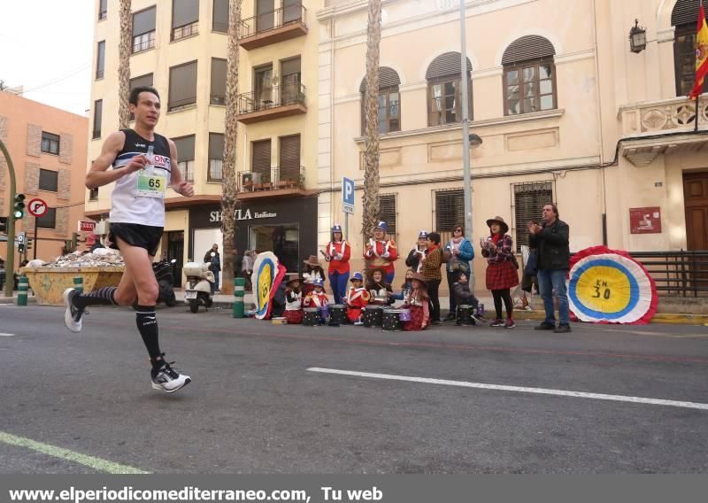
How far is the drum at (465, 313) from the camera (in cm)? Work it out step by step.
Opposite edges: (464, 304), (464, 325)
Real span ≈ 36.4 cm
Span in the image = 325 − 304 = 21 px
Focal length ≈ 490 px
Distance = focal length × real span ÷ span in the image = 490 × 36.4 ÷ 21 = 849.3 cm
